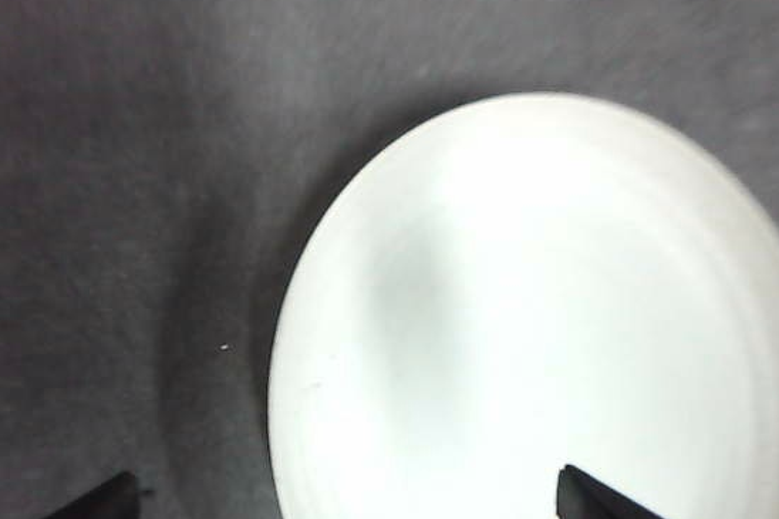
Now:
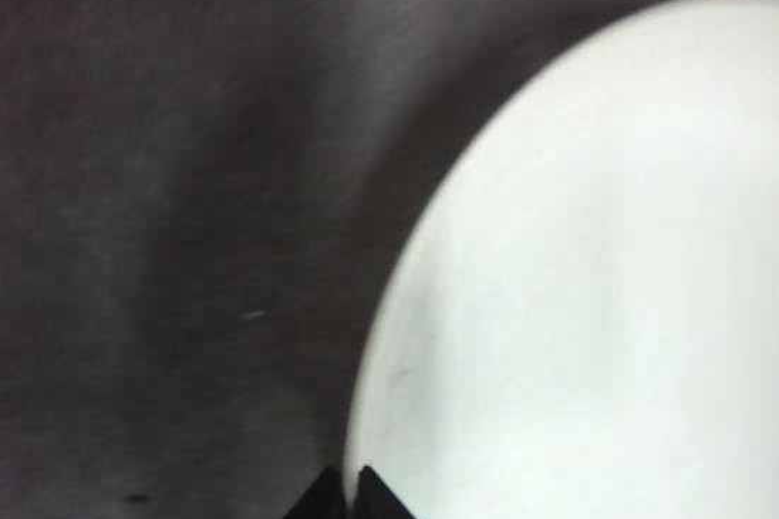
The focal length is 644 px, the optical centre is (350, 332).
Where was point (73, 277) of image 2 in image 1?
[88, 330]
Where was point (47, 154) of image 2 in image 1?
[64, 244]
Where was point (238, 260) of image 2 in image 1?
[208, 308]
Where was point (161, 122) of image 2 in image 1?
[145, 215]
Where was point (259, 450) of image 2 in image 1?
[235, 447]
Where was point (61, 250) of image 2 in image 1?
[78, 312]
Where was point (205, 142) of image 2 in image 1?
[177, 226]
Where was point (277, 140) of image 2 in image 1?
[230, 220]
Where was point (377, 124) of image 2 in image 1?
[301, 203]
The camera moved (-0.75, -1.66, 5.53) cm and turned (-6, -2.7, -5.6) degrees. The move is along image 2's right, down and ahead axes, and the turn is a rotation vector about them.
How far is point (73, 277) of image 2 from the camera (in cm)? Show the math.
Same point in image 1: (88, 330)
Lens distortion: small
Corrected for the turn = (88, 330) rotated by (6, 2.7, 5.6) degrees = (126, 239)
Shift in x = 126 - 73 = 53 px
Pixels from centre = 126 - 350 = -224 px
Depth = (focal length * move right - pixels from centre * move ahead) / shift = (644 * (-0.75) - (-224) * 5.53) / 53 = (-483 - (-1238.72)) / 53 = 755.72 / 53 = 14.3 cm
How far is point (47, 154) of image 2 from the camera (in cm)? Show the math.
Same point in image 1: (64, 244)
Lens distortion: small
Corrected for the turn = (64, 244) rotated by (6, 2.7, 5.6) degrees = (107, 150)
Shift in x = 107 - 47 = 60 px
Pixels from centre = 107 - 350 = -243 px
Depth = (focal length * move right - pixels from centre * move ahead) / shift = (644 * (-0.75) - (-243) * 5.53) / 60 = (-483 - (-1343.79)) / 60 = 860.79 / 60 = 14.3 cm
